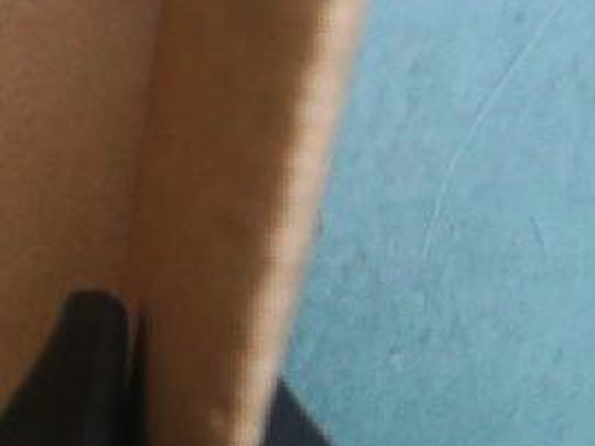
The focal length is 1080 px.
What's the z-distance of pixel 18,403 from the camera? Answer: About 0.094 m.
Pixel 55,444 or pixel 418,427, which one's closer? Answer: Pixel 55,444.
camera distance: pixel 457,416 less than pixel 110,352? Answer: No.
